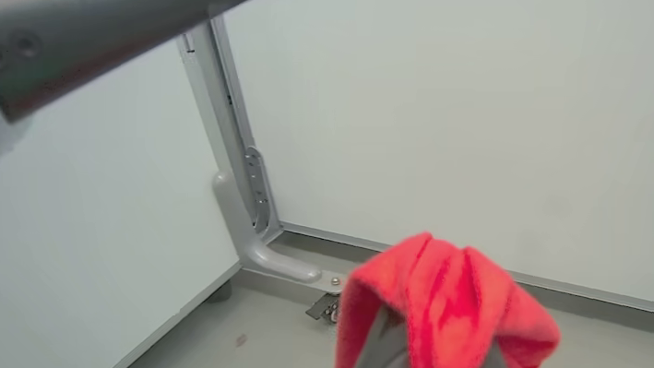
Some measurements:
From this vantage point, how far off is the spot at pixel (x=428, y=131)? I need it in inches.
I'd estimate 26.5 in.
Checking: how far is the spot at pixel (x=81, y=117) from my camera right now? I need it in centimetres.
I'd estimate 59.3 cm.
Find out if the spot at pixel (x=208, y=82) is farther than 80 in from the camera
no
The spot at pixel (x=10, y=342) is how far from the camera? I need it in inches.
21.8 in from the camera.
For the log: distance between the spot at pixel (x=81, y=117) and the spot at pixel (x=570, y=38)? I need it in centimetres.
Estimated: 58.3 cm.
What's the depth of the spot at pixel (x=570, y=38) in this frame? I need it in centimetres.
The camera is 51.2 cm from the spot at pixel (x=570, y=38).
